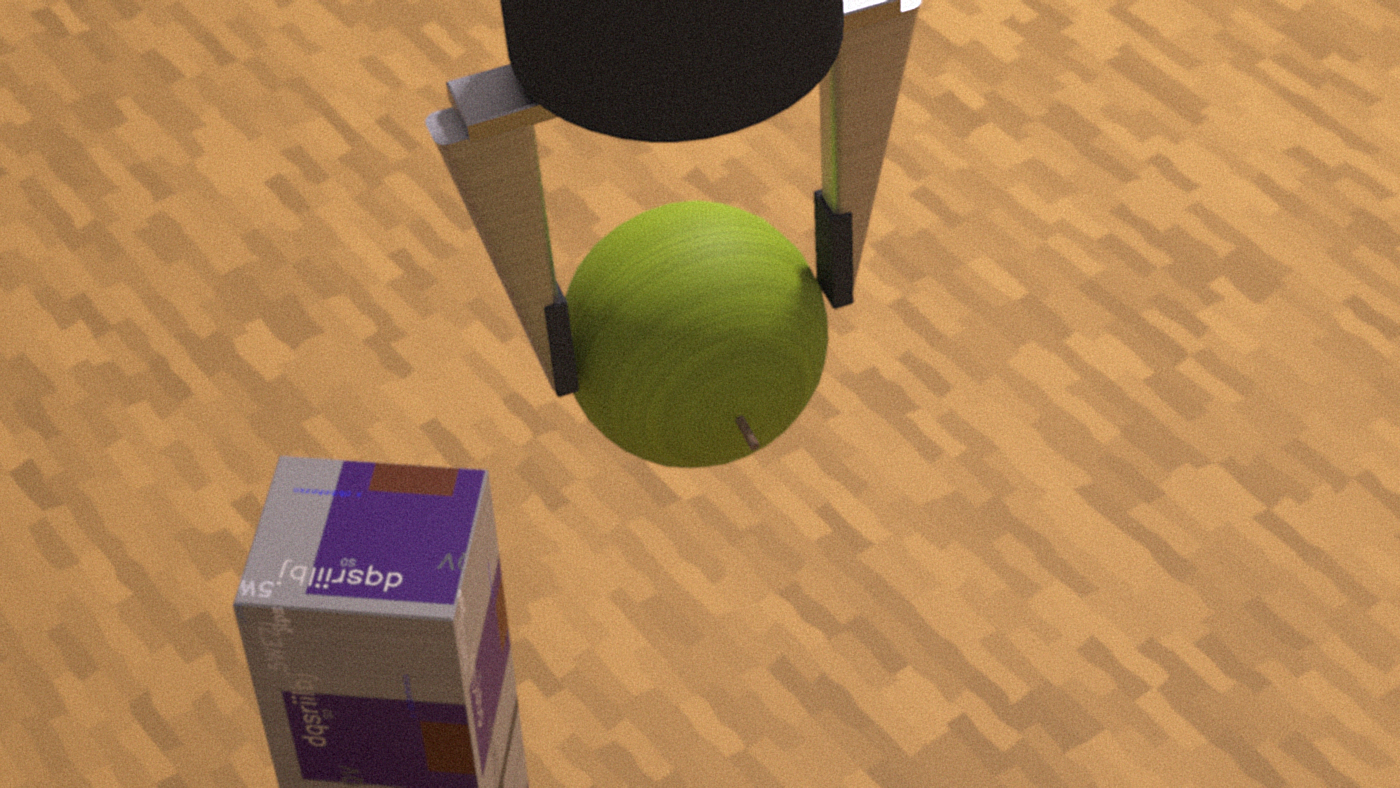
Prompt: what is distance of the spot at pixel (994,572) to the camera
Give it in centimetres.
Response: 102.1 cm

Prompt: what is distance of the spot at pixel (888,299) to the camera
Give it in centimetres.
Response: 113.7 cm

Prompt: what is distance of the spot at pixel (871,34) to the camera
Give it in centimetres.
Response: 57.1 cm

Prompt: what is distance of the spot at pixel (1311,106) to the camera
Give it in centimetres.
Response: 122.6 cm

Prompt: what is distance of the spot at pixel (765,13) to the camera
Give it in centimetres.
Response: 51.2 cm

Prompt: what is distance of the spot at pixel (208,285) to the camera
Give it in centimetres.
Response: 115.4 cm

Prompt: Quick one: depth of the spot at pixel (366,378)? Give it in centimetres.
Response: 110.9 cm

